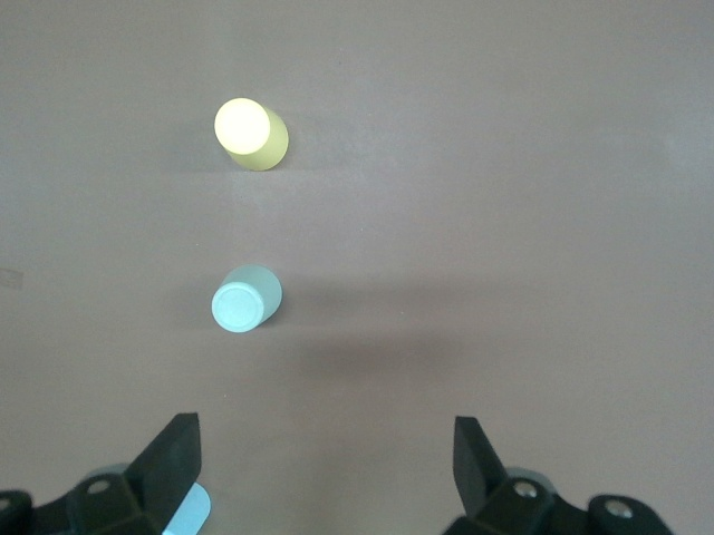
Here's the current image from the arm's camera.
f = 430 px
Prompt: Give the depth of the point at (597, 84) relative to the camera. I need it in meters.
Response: I'd estimate 0.526 m.

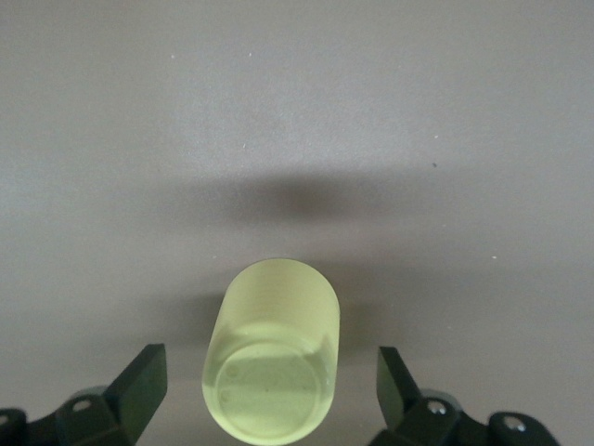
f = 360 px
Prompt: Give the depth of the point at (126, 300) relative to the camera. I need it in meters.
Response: I'd estimate 0.232 m.

